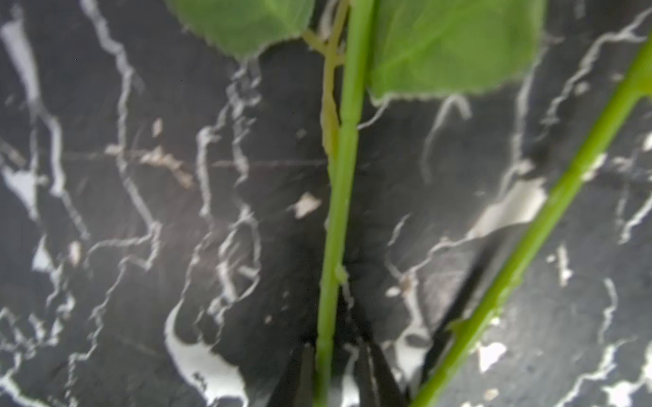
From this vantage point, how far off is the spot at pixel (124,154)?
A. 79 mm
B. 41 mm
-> A. 79 mm
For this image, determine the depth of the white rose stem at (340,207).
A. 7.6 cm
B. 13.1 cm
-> A. 7.6 cm
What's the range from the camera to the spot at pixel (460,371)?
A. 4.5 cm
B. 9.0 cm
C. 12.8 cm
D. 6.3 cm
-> B. 9.0 cm
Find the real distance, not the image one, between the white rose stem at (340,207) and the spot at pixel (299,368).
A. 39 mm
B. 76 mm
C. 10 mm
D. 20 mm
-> A. 39 mm
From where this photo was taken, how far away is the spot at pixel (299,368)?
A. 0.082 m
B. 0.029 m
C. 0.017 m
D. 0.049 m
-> A. 0.082 m
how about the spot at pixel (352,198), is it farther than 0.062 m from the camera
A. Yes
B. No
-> A. Yes
